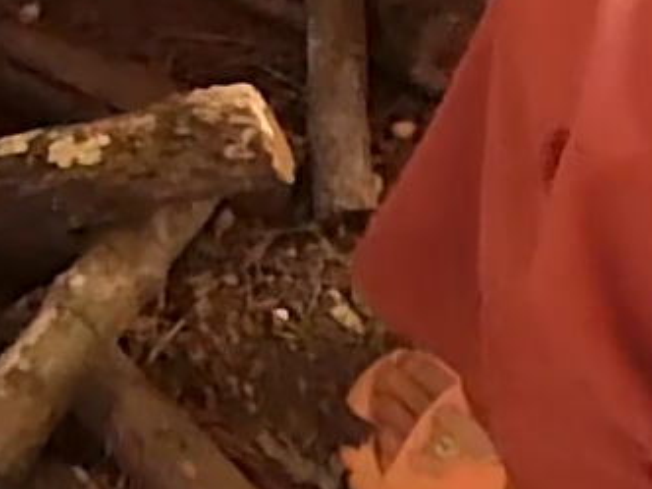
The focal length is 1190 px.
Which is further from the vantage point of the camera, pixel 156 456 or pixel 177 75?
pixel 177 75

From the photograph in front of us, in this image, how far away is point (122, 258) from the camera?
73.6cm

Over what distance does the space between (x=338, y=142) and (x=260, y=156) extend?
0.716ft

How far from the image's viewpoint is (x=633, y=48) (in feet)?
1.163

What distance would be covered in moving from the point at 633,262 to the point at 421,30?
2.109 feet

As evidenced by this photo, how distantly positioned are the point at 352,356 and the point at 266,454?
4.25 inches

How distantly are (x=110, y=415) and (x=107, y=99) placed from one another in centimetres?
27.9

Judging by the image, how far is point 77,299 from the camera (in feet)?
2.363

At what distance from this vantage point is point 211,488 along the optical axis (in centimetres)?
72.5

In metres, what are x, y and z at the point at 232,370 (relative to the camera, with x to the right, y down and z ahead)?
(-0.062, 0.083, 0.804)

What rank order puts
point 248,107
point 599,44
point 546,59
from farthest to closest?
point 248,107
point 546,59
point 599,44

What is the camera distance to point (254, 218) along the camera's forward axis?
897 mm

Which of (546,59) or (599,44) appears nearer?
(599,44)

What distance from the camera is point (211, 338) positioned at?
0.822m

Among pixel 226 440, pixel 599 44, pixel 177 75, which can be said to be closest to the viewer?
pixel 599 44

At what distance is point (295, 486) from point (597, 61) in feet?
1.496

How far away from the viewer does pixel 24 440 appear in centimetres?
68.6

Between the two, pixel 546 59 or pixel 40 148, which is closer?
pixel 546 59

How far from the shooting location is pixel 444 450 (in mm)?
747

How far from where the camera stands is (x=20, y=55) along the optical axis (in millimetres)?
931

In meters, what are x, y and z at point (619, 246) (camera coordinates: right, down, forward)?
(0.094, 0.001, 0.380)

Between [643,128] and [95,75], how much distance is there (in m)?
0.637

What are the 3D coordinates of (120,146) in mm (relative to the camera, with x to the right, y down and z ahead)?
(-120, -58, 706)
